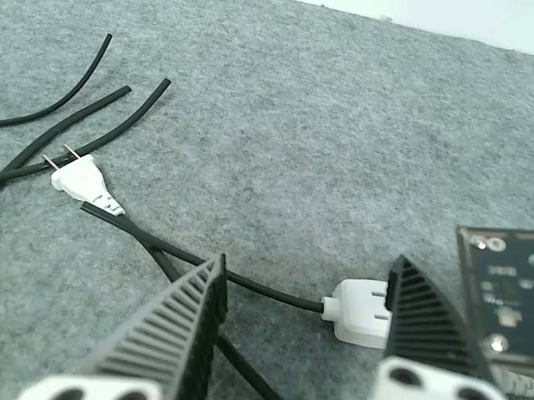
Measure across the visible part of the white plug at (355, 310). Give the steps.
Physical size ≈ 2.8 cm
Endpoints: (354, 343), (357, 279)
Size in the image = sqrt((357 - 354)^2 + (343 - 279)^2) = 64 px
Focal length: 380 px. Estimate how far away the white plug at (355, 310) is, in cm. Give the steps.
Depth = focal length * physical size / size in the image = 380 * 2.8 / 64 = 16.6 cm
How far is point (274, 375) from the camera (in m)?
0.157
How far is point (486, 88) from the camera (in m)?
0.308
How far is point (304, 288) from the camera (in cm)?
18.0
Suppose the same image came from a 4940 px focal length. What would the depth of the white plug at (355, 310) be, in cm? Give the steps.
Depth = focal length * physical size / size in the image = 4940 * 2.8 / 64 = 216.1 cm
